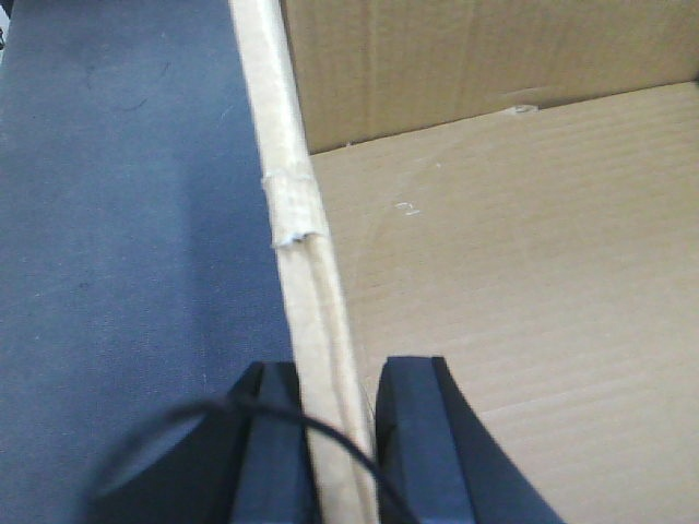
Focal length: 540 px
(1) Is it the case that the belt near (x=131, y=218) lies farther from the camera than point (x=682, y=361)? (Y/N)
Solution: Y.
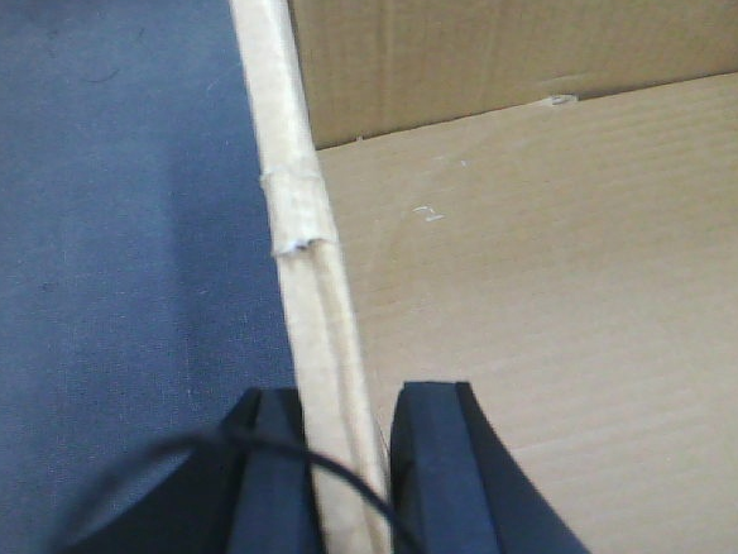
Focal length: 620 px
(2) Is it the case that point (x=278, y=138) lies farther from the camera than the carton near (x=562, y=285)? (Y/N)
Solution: N.
